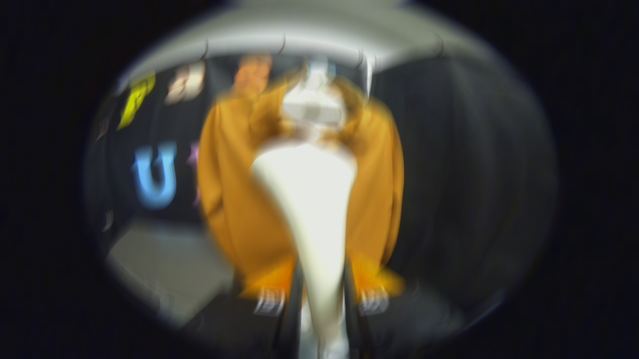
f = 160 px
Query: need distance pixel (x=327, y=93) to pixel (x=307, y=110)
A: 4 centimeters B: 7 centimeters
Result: B: 7 centimeters
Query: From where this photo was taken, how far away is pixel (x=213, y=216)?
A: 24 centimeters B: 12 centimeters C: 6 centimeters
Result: A: 24 centimeters
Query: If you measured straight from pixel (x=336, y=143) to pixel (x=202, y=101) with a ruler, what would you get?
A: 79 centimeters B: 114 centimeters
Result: A: 79 centimeters
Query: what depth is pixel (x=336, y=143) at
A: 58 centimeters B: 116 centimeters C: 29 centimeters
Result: C: 29 centimeters
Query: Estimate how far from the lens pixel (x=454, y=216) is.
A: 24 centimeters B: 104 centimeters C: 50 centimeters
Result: C: 50 centimeters
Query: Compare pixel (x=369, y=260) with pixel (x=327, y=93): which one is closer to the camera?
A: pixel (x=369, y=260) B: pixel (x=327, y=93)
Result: B: pixel (x=327, y=93)
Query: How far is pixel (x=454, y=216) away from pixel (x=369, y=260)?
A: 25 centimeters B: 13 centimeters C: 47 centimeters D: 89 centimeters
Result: C: 47 centimeters
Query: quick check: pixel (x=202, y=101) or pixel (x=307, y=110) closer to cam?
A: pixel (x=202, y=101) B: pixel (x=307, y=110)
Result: B: pixel (x=307, y=110)
